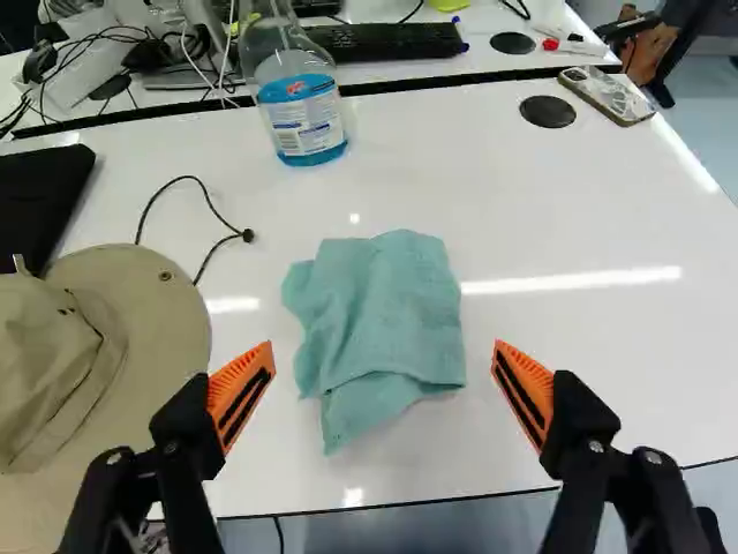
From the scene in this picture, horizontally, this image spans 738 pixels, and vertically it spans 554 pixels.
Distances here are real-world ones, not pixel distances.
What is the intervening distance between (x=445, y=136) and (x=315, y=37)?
35.1 cm

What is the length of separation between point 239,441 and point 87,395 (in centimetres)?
14.3

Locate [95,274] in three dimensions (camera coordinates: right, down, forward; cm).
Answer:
(-35.9, -1.7, 34.1)

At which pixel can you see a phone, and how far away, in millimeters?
(608, 95), 456 millimeters

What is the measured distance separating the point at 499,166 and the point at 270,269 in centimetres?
35.6

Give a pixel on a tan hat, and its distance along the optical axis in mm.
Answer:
(103, 359), 262 mm

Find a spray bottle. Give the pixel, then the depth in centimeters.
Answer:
[299, 104], 34.5 centimeters

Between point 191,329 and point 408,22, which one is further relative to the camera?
point 408,22

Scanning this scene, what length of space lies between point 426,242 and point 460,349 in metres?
0.13

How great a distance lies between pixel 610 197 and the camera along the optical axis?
0.37 m

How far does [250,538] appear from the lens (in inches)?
8.85

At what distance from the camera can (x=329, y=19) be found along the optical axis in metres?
0.63

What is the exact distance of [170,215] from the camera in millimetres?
391

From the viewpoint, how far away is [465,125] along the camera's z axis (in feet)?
1.48

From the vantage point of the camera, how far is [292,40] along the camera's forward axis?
301 mm

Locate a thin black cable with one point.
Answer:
(206, 199)

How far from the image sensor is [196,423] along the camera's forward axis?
0.11 m

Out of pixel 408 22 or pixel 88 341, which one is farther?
pixel 408 22

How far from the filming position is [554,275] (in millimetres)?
322

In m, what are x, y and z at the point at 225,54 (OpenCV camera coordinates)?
(-0.275, -0.417, 0.484)

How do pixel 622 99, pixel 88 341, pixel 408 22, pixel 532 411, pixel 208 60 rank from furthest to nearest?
pixel 408 22 > pixel 208 60 > pixel 622 99 > pixel 88 341 > pixel 532 411

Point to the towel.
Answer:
(381,323)
